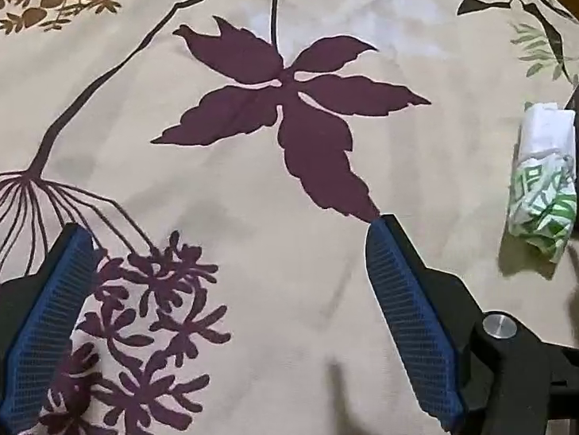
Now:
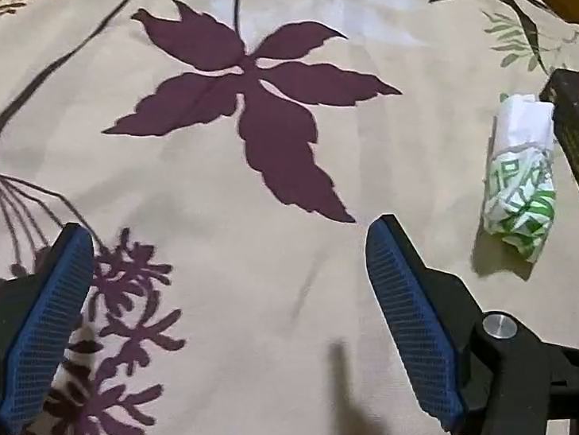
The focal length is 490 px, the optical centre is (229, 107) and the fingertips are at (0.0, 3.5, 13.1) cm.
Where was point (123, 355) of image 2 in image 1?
[172, 347]
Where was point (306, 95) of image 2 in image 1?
[341, 106]
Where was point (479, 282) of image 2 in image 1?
[501, 282]
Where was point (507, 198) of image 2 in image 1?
[530, 202]
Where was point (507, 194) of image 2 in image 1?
[530, 198]
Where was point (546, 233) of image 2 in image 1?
[567, 234]
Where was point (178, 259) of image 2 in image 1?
[223, 259]
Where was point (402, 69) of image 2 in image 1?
[430, 80]
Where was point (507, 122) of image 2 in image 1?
[530, 130]
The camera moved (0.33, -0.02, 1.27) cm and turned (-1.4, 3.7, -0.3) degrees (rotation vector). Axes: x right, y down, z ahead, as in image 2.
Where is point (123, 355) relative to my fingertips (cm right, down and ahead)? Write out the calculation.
Same point in image 1: (172, 347)
Lens distortion: too large to triangulate
Depth ≈ 12.5 cm
Right of the camera ≈ -3.0 cm
Down from the camera ≈ 7.1 cm
Offset = (right, down, depth) - fingertips = (-3.0, 7.1, 12.5) - (0.0, 3.5, 13.1) = (-3.0, 3.6, -0.6) cm
Between the fingers? no
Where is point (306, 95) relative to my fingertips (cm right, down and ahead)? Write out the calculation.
Same point in image 1: (341, 106)
Lens distortion: small
Corrected for the turn = (341, 106) rotated by (1.4, -3.7, 0.3) degrees = (308, 95)
Shift in x = 308 - 306 = 2 px, too small to triangulate
Depth ≈ 21.2 cm
Right of the camera = (x - centre x) × depth / focal length = (306 - 229) × 21.2 / 490 = 3.3 cm
Down from the camera = (y - centre y) × depth / focal length = (95 - 107) × 21.2 / 490 = -0.5 cm
Offset = (right, down, depth) - fingertips = (3.3, -0.5, 21.2) - (0.0, 3.5, 13.1) = (3.3, -4.0, 8.1) cm
Between the fingers? no
